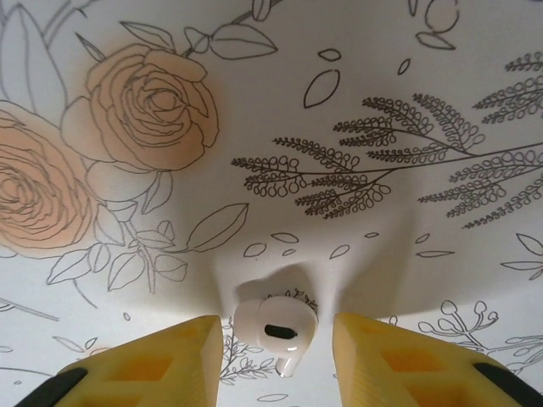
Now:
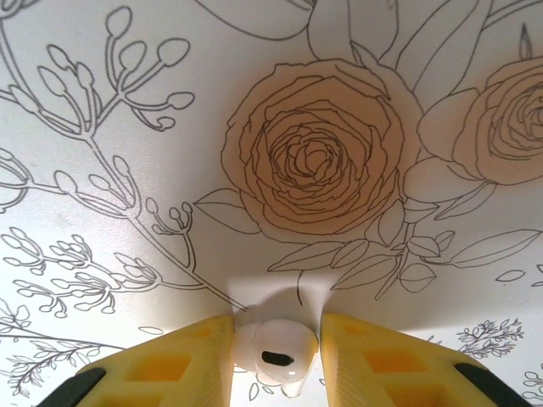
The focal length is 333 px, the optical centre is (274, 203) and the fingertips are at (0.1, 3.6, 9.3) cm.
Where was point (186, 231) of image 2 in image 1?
out of view
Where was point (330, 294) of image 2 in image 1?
[112, 295]
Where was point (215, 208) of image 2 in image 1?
out of view
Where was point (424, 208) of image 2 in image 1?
[126, 206]
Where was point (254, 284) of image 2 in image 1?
[46, 297]
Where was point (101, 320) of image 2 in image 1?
out of view
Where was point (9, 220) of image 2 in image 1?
out of view
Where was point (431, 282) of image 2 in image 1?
[187, 269]
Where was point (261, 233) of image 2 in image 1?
[19, 255]
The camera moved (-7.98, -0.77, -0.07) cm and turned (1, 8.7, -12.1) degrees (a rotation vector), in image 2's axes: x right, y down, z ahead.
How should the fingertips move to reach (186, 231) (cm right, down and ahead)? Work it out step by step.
In image 1: out of view, so can't triangulate
Estimated depth ≈ 7.7 cm
Right of the camera = (x - centre x) * depth / focal length = (186 - 274) * 7.7 / 333 = -2.0 cm
Down from the camera = (y - centre y) * depth / focal length = (231 - 203) * 7.7 / 333 = 0.6 cm
From the fingertips = (right, down, depth) - fingertips = (-2.0, 0.6, 7.7) - (0.1, 3.6, 9.3) = (-2.1, -3.0, -1.6) cm
If I closed now, would that point be between the fingertips? no
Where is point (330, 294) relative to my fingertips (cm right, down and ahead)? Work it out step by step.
In image 1: (112, 295)
Lens distortion: small
Corrected for the turn = (112, 295) rotated by (-1, -8.7, 12.1) degrees = (25, 265)
Disparity in x = 25 - 330 = -305 px
Pixels from centre = 25 - 274 = -249 px
Depth = (focal length * move right - pixels from centre * move ahead) / disparity = (333 * (-7.98) - (-249) * (-0.07)) / (-305) = (-2657.34 - 17.43) / (-305) = -2674.77 / (-305) = 8.8 cm
Right of the camera = (x - centre x) * depth / focal length = (330 - 274) * 8.8 / 333 = 1.5 cm
Down from the camera = (y - centre y) * depth / focal length = (294 - 203) * 8.8 / 333 = 2.4 cm
From the fingertips = (right, down, depth) - fingertips = (1.5, 2.4, 8.8) - (0.1, 3.6, 9.3) = (1.4, -1.2, -0.5) cm
If I closed now, would that point be between the fingertips? maybe
